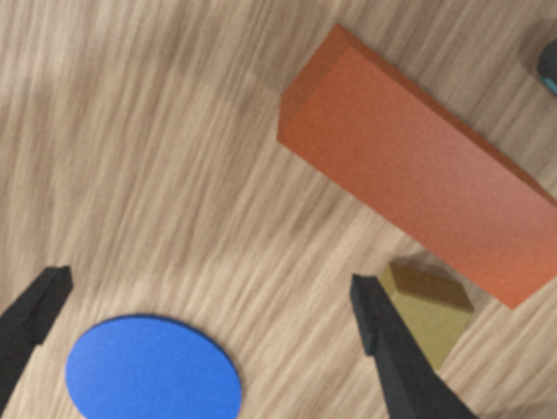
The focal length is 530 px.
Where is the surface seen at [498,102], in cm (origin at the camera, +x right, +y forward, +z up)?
(8.1, 20.7, 3.9)

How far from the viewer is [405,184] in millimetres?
166

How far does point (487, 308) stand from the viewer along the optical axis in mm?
248

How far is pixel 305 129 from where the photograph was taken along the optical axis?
0.521 feet

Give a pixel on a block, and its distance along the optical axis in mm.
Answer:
[429, 308], 220 mm

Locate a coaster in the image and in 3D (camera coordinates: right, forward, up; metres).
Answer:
(154,383), at (-0.066, 0.271, -0.092)

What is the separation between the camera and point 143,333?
256mm

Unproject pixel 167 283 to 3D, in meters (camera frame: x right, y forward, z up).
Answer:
(-0.054, 0.247, -0.036)

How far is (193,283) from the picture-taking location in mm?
247

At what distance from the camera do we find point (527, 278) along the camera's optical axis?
179 mm

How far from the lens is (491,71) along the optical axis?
0.202 meters

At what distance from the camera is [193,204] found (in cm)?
22.9
